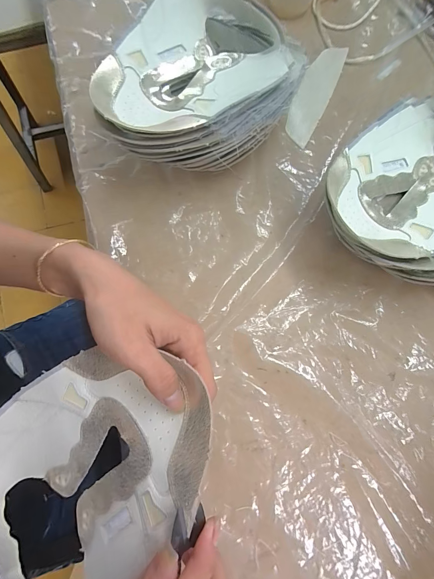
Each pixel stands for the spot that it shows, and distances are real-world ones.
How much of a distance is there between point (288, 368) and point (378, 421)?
0.339 ft

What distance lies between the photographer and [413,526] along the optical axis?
0.272m

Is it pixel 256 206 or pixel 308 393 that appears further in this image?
pixel 256 206

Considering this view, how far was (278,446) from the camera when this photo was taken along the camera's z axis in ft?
0.942

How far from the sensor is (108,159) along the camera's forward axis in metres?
0.356

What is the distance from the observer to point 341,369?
0.306 m

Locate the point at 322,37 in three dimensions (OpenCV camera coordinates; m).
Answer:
(0.154, -0.366, 0.417)

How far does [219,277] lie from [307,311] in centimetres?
10.6

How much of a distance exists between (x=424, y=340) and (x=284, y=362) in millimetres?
158

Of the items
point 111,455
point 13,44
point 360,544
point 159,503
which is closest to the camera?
point 159,503

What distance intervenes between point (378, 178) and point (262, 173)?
13.0 centimetres

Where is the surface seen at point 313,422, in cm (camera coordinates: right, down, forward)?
(9.9, 13.6, 29.4)

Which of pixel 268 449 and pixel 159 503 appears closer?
pixel 159 503

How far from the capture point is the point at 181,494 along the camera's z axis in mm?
181

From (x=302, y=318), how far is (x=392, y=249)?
0.110 meters

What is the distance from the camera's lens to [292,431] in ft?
0.952

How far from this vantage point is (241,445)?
0.938 feet

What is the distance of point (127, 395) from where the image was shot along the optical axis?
0.216m

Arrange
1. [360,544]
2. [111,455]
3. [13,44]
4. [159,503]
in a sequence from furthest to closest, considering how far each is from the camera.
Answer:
[13,44] > [360,544] > [111,455] > [159,503]

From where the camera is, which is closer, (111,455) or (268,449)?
(111,455)

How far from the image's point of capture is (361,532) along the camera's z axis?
27.2cm

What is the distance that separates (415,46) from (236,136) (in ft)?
1.104

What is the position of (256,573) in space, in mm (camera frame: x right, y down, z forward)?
(36, 257, 259)
